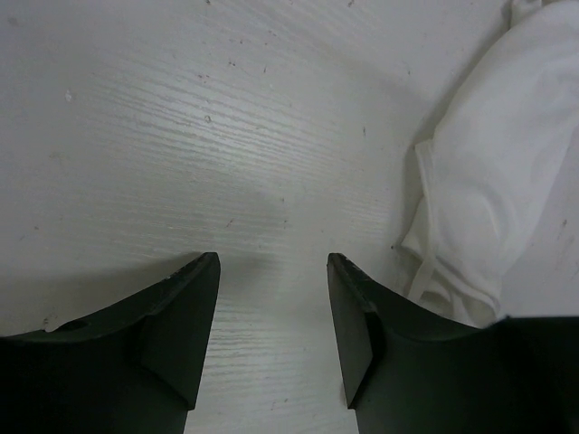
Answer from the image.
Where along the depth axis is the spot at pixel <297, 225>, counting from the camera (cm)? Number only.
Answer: 17.7
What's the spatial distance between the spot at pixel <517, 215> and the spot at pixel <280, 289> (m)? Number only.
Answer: 0.242
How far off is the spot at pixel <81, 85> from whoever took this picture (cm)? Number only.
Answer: 12.0
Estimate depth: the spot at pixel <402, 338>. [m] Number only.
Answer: 0.060
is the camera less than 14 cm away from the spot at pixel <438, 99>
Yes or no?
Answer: no
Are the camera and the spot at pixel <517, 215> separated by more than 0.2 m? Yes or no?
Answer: yes
